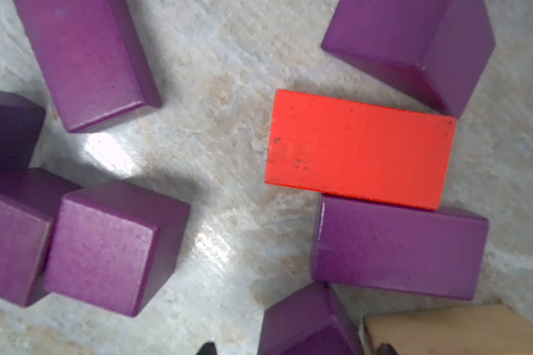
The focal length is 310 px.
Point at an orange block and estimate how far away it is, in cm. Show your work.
Position in the image: (346, 148)
Opposite edges: (270, 136), (447, 164)
Apparent size = √((447 - 270)² + (164 - 136)²) = 179 px
Actual size ≈ 5.9 cm
Distance = focal length · actual size / apparent size = 310 · 5.9 / 179 = 10.2 cm
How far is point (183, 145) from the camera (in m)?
0.115
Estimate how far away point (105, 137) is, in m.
0.114
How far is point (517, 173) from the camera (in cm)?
12.1
